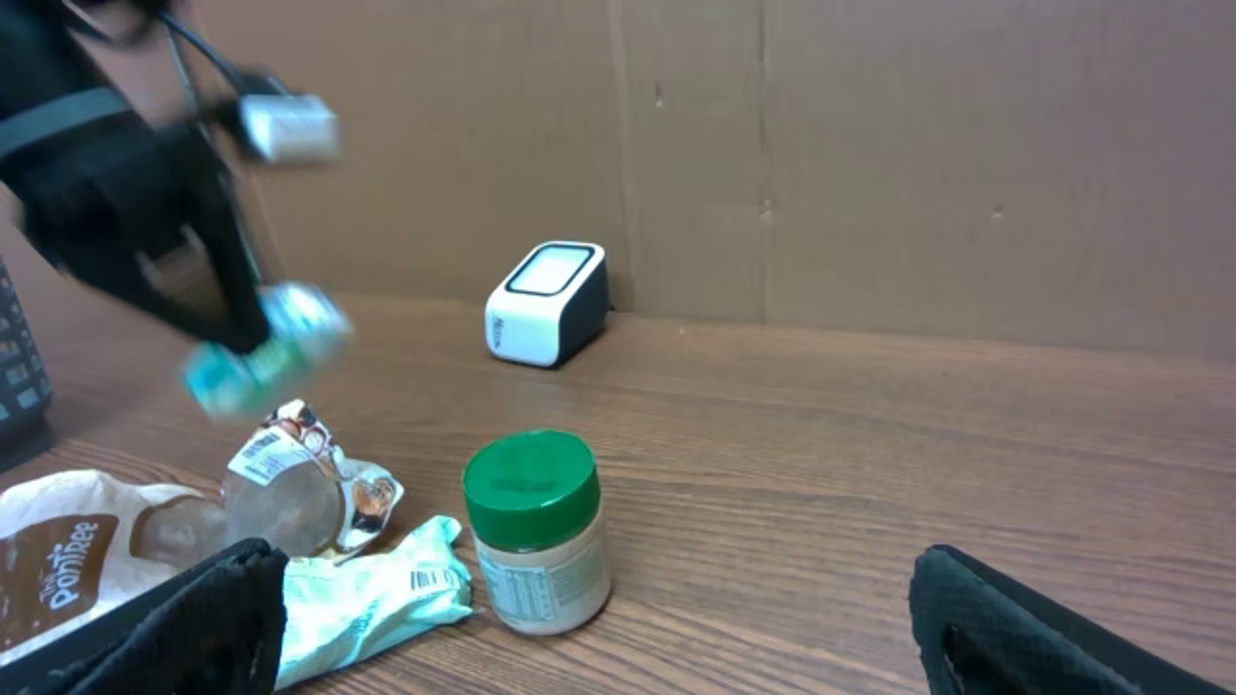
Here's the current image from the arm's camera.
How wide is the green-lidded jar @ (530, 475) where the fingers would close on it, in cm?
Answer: approx. 6.2 cm
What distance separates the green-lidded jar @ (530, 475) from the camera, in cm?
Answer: approx. 30.3 cm
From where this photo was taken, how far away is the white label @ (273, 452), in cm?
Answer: approx. 40.9 cm
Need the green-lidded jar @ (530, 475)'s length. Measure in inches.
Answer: approx. 4.0 in
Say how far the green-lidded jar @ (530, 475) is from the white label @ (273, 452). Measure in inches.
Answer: approx. 8.3 in
